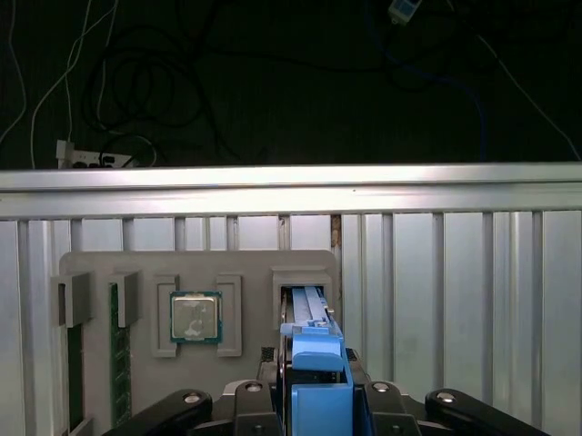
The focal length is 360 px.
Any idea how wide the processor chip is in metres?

0.036

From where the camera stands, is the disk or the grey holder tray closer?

disk

